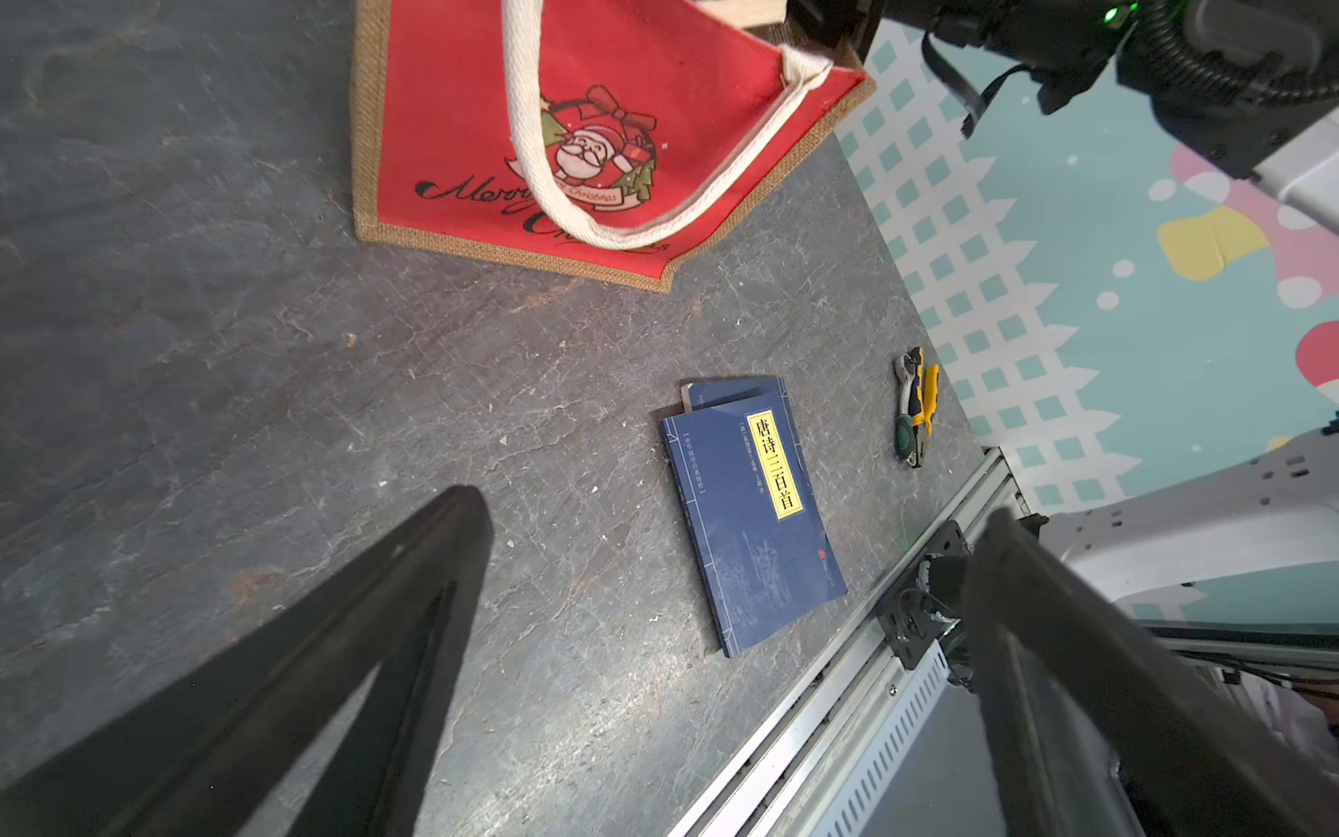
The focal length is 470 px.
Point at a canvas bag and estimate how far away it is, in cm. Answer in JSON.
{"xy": [662, 117], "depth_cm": 24.5}
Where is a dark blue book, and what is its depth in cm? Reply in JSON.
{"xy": [760, 538], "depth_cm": 39.9}
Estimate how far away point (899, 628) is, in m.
0.476
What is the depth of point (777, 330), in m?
0.506
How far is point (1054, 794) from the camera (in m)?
0.069
